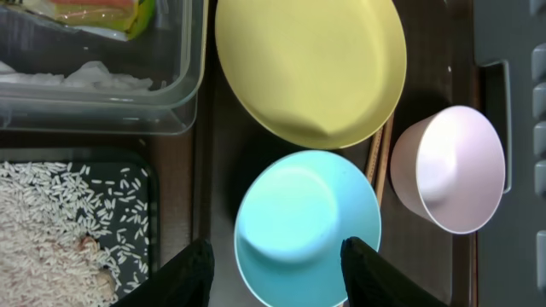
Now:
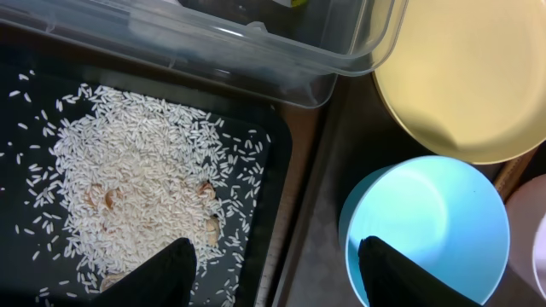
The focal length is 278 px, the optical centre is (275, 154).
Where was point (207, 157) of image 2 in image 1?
[80, 209]
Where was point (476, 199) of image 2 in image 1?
[348, 179]
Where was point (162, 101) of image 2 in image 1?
[5, 163]
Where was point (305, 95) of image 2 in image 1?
[174, 121]
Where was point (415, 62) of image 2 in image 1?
[272, 68]
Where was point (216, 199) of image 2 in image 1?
[101, 249]
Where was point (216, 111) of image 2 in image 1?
[77, 159]
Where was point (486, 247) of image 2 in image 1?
[366, 217]
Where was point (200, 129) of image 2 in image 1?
[63, 182]
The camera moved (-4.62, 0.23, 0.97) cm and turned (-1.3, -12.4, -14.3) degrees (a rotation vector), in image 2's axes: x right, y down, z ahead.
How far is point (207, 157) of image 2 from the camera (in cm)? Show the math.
Match in image 1: (80, 209)
Lens distortion: small
With the camera's turn undone = (80, 209) rotated by (1.3, 12.4, 14.3) degrees = (153, 160)
Shift in x = 153 − 207 = -54 px
Pixels from centre = 153 − 275 = -122 px
Depth = (focal length × move right − pixels from centre × move ahead) / shift = (278 × (-4.62) − (-122) × 0.97) / (-54) = (-1284.36 − (-118.34)) / (-54) = -1166.02 / (-54) = 21.6 cm
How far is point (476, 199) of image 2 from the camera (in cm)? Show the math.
Match in image 1: (348, 179)
Lens distortion: small
With the camera's turn undone = (348, 179) rotated by (1.3, 12.4, 14.3) degrees = (408, 201)
Shift in x = 408 − 476 = -68 px
Pixels from centre = 408 − 275 = 133 px
Depth = (focal length × move right − pixels from centre × move ahead) / shift = (278 × (-4.62) − 133 × 0.97) / (-68) = (-1284.36 − 129.01) / (-68) = -1413.37 / (-68) = 20.8 cm
